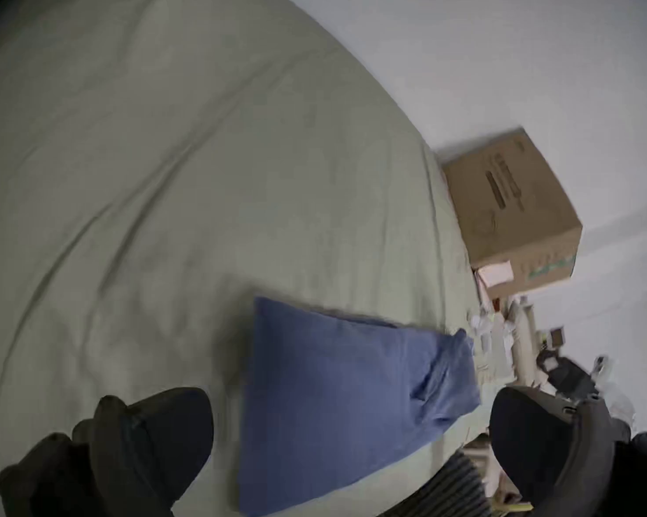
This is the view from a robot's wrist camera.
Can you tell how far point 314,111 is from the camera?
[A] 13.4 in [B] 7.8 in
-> [A]
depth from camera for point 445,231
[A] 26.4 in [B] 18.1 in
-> [A]
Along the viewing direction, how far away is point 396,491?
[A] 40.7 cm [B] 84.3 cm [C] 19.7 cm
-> [C]
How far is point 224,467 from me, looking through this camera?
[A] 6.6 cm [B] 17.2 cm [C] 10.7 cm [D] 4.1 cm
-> [C]
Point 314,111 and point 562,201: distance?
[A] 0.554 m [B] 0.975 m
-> [B]
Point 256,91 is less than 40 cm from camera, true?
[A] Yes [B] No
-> [A]
